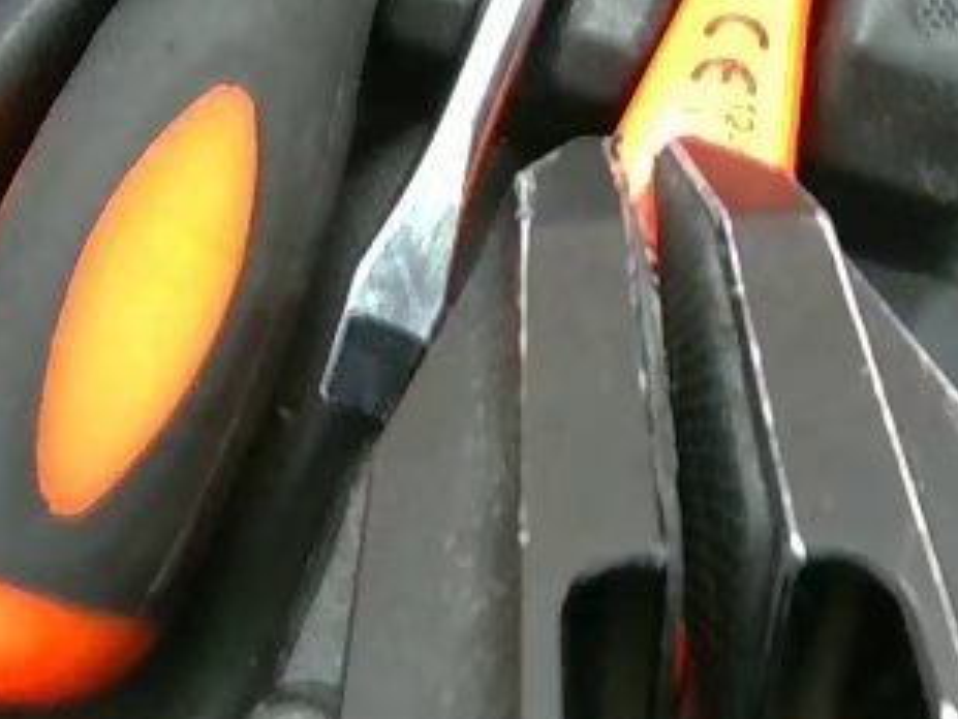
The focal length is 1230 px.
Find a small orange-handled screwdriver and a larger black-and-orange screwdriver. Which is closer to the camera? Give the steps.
Small orange-handled screwdriver: at (745, 1), depth ≈ 10.9 cm
Larger black-and-orange screwdriver: at (168, 286), depth ≈ 8.7 cm
Comparison: 8.7 < 10.9
Closer: larger black-and-orange screwdriver
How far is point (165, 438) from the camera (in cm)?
8.5
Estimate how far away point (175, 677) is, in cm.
9.3
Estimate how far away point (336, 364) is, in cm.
9.5
